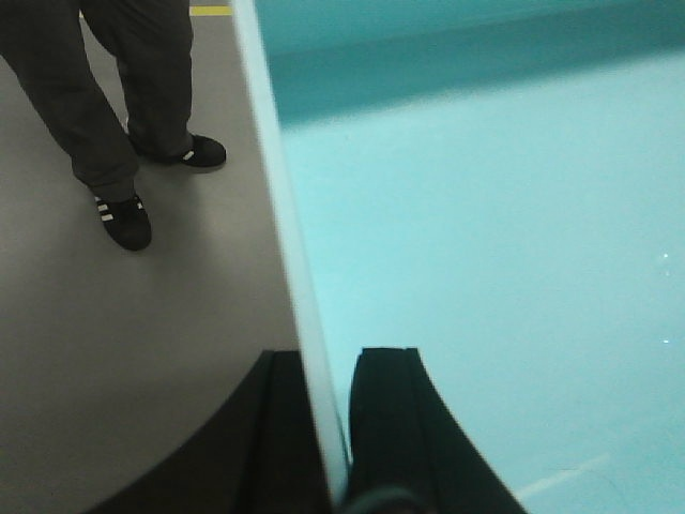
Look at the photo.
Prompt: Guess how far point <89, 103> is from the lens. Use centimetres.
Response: around 104.5 cm

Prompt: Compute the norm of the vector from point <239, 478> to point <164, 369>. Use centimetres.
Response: around 123.7 cm

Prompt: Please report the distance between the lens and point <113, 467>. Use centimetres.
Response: around 112.6 cm

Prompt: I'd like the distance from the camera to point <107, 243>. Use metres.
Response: around 1.335 m

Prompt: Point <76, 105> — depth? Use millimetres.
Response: around 1021 mm

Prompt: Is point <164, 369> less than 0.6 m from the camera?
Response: no

